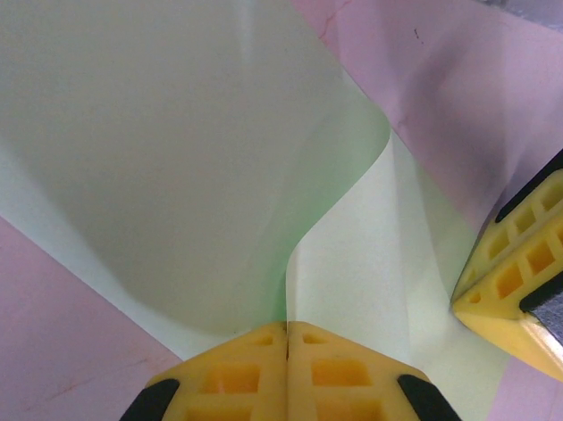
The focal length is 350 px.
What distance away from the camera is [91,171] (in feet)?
0.287

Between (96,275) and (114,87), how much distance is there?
0.048m

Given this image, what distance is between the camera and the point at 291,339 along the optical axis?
79mm

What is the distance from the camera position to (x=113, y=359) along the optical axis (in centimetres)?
8.7

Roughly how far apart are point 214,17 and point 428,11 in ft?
0.281

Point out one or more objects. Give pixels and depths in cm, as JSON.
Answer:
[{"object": "sheet", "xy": [175, 158], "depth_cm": 9.5}]

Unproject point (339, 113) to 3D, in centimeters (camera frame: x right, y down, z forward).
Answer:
(1.9, -3.2, 11.6)

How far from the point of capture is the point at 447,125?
0.135 metres

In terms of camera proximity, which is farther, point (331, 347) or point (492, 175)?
point (492, 175)

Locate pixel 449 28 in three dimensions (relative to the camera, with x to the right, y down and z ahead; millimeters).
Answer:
(67, -73, 138)

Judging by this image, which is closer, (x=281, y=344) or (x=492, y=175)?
(x=281, y=344)

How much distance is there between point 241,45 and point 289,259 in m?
0.065

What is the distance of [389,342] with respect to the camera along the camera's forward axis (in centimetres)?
11.6

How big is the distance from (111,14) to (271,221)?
0.229 feet

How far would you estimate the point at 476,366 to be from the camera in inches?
5.30

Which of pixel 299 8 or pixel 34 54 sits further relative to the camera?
pixel 299 8

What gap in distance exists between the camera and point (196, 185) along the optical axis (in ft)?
0.319

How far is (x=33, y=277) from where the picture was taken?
0.082 m
